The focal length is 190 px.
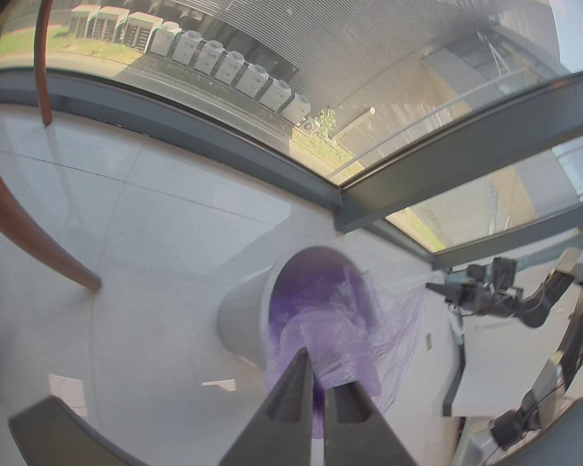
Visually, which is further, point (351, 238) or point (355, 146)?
point (351, 238)

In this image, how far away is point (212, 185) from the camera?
446mm

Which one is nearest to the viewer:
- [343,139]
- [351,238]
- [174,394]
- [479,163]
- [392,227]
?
[174,394]

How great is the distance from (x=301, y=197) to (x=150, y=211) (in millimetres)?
432

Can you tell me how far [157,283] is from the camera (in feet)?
1.000

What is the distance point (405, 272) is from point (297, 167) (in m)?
0.921

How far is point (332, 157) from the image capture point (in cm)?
59.5

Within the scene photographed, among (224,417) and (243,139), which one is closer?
(224,417)

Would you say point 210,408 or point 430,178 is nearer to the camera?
point 210,408

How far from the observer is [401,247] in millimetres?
1080

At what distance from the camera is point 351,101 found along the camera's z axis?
0.435 meters

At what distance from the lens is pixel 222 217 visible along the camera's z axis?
17.18 inches

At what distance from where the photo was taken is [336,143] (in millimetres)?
549

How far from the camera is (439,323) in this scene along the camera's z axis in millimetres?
1219

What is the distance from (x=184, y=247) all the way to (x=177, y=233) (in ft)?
0.108

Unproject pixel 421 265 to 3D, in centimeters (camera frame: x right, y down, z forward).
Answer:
(101.8, 24.3, 129.1)

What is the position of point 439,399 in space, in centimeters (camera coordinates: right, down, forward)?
(115.7, 131.4, 90.7)

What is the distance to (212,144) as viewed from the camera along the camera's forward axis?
0.431 metres

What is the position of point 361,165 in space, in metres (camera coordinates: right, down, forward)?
(0.234, -0.237, 0.618)

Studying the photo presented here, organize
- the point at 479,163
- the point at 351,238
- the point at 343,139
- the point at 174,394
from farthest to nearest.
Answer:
the point at 351,238, the point at 343,139, the point at 479,163, the point at 174,394

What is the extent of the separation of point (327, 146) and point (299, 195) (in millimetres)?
175

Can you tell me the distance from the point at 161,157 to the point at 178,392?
476 mm

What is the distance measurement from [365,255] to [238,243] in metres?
0.565
